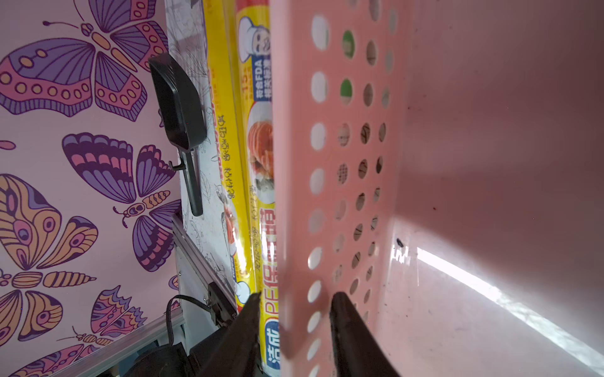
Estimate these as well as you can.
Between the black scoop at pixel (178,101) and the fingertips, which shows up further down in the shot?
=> The fingertips
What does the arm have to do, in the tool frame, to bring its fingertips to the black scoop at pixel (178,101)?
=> 15.4cm to the left, 5.6cm up, 22.4cm forward
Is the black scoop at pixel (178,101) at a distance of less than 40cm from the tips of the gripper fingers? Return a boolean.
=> True
